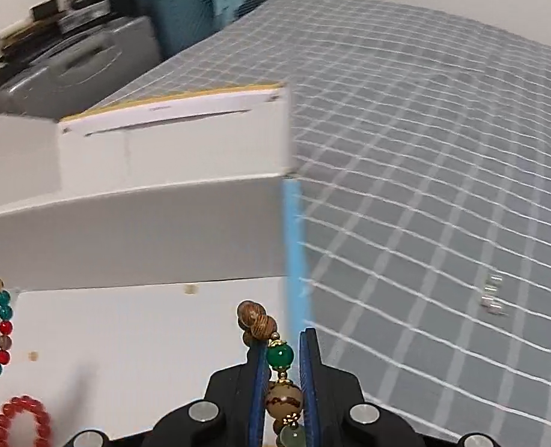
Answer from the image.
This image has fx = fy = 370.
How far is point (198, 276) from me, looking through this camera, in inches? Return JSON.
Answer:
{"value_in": 13.5}
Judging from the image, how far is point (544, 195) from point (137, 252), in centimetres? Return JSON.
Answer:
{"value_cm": 50.9}
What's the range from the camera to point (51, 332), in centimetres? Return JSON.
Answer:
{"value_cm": 32.0}
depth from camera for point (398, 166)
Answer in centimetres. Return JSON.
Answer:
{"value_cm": 47.2}
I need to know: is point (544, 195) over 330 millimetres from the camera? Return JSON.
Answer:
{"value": true}
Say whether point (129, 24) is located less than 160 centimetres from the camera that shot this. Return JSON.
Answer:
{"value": true}
